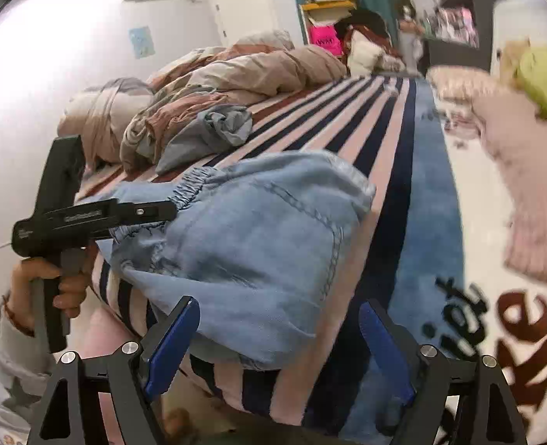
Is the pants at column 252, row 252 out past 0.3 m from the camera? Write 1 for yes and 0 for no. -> 0
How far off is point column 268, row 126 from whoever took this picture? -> approximately 0.584 m
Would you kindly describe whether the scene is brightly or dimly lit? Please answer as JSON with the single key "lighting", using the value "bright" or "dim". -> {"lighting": "bright"}
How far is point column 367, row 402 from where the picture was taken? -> approximately 0.119 m
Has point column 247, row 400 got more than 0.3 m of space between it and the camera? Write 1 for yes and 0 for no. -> 0
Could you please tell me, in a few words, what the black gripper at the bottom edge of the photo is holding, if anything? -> Nothing, its jaws are empty
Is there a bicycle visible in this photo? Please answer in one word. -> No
